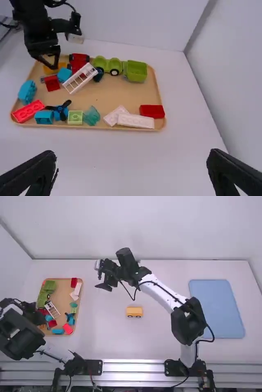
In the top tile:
Input: Please estimate how far the red brick at (152,111) lies ahead of the gripper tips along its pointing axis.
Output: Around 0.309m.
Input: Along the gripper's pointing direction, how far is the fingertip plane from the wooden tray at (131,96)?
Output: Around 0.369m.
Input: Is the red brick at (152,111) leftward or rightward of the gripper?
Output: Right.
Input: How far do the fingertips need to slide left or right to match up with the wooden tray at (131,96)?
Output: 0.002m left.
